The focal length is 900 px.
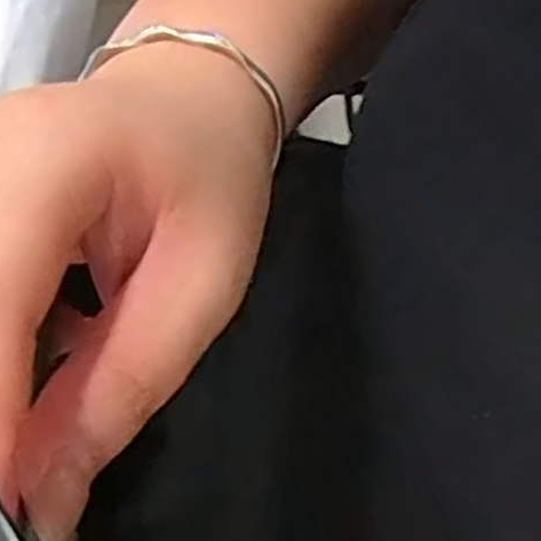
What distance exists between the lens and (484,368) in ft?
0.983

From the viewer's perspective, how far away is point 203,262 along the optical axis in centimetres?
19.7

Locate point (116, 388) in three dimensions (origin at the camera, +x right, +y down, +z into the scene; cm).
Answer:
(-3.0, 2.3, 17.7)

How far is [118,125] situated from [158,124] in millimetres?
12

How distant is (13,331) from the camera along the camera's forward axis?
151 mm

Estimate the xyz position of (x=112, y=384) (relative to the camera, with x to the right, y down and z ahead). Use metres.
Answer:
(-0.031, 0.022, 0.177)

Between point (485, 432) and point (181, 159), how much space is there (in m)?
0.153

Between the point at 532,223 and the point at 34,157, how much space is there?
0.171 meters

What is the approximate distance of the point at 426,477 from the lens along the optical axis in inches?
11.90

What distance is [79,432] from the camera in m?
0.173

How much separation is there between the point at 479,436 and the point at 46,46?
27.0 centimetres

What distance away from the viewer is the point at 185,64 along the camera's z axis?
24.0cm

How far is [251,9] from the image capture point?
287 mm

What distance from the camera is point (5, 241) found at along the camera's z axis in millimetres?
156

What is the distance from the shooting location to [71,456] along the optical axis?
0.170 m

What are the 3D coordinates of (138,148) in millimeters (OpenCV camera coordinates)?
(-28, -26, 187)
